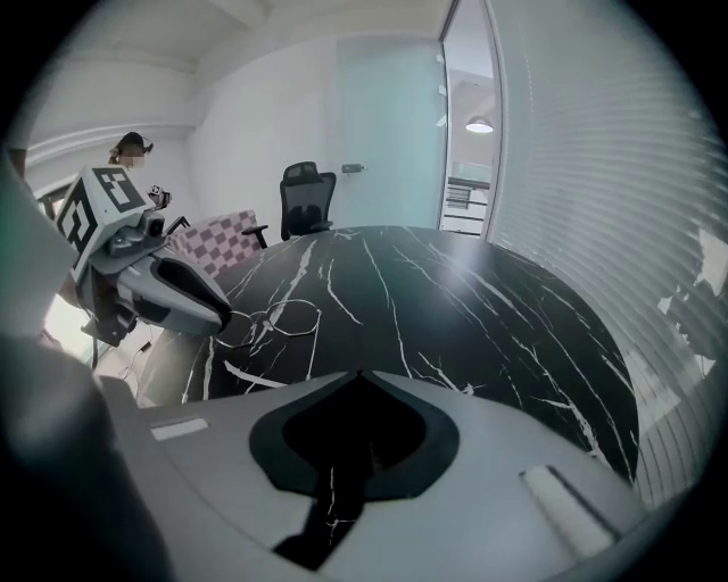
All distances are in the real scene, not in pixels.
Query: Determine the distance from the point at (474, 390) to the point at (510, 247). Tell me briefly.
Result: About 65.7cm apart.
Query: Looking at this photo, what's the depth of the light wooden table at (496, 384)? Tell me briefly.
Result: There isn't a light wooden table in this view.
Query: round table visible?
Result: yep
